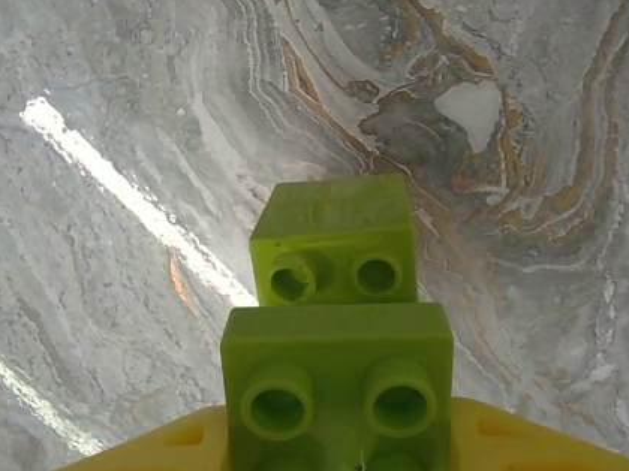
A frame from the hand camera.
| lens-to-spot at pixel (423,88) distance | 6.8 inches |
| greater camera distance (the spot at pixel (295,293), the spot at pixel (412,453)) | The spot at pixel (295,293) |
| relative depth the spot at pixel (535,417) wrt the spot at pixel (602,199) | 1.2 inches |
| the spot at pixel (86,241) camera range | 7.9 inches |
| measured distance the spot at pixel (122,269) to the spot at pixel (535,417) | 6.1 inches |
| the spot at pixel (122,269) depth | 8.0 inches |
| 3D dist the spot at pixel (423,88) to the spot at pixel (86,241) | 4.8 inches |
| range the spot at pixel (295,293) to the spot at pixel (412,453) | 1.4 inches |
